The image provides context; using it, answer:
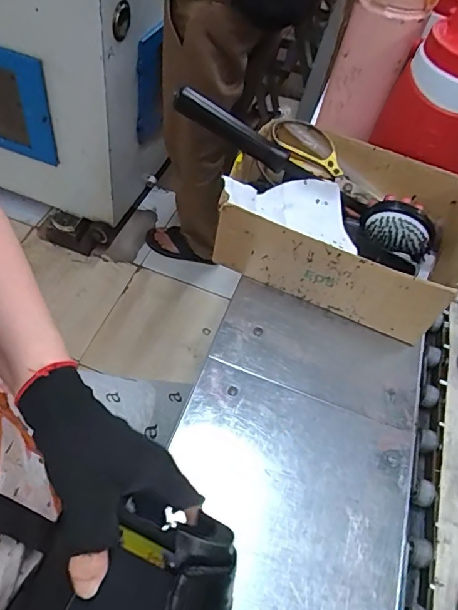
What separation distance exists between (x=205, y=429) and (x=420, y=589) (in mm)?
248

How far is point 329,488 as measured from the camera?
1.479ft

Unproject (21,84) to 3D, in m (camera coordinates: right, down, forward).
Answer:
(-0.529, -0.562, 1.134)

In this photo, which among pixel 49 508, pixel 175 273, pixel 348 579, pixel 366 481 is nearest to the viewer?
pixel 49 508

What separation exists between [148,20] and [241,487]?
111.9 centimetres

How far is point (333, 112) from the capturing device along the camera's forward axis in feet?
2.255

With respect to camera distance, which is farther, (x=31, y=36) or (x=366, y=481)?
(x=31, y=36)

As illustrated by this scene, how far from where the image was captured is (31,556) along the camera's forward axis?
13.41 inches

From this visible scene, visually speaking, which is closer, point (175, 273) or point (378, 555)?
point (378, 555)

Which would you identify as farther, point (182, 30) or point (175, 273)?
point (175, 273)

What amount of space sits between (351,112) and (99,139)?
2.493ft

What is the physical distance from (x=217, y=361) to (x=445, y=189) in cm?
36.0

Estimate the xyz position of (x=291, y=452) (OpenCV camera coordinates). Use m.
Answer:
(0.061, 0.146, 0.467)

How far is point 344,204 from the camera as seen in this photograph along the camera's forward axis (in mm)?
585

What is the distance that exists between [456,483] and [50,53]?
3.773ft

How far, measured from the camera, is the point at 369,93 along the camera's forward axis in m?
0.638

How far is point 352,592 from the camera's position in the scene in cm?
40.4

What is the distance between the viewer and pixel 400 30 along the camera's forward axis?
1.935ft

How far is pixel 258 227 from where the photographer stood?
510mm

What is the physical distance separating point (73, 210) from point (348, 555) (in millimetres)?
1276

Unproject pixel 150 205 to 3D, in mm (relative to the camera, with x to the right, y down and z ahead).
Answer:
(-286, -362, 1659)

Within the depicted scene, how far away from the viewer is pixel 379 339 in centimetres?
56.4

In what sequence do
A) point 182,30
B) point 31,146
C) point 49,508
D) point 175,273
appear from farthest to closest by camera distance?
point 175,273, point 31,146, point 182,30, point 49,508
